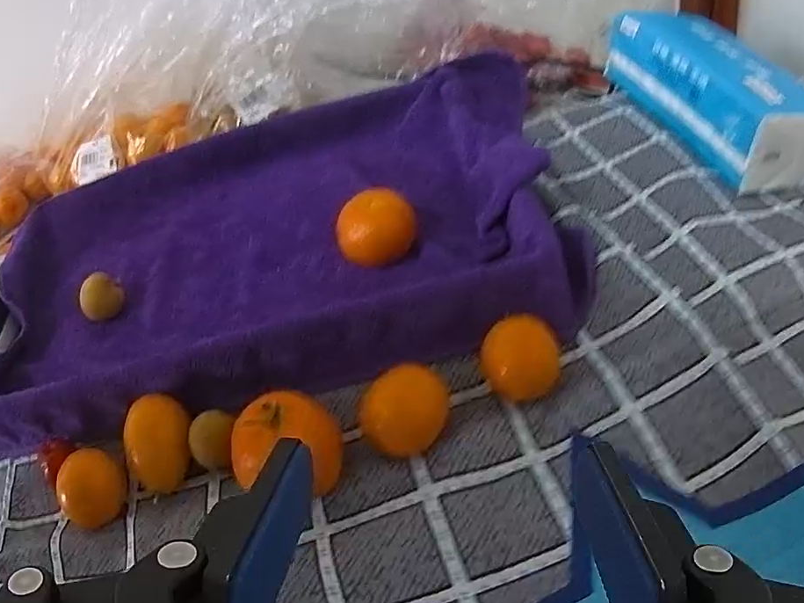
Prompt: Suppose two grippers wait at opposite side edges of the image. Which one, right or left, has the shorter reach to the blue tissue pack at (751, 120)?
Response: right

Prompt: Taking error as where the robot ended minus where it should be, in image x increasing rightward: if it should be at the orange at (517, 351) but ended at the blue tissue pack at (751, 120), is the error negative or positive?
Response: positive

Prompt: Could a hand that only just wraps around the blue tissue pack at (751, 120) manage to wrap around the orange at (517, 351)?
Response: yes

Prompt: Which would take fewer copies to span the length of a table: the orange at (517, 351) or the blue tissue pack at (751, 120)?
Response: the blue tissue pack

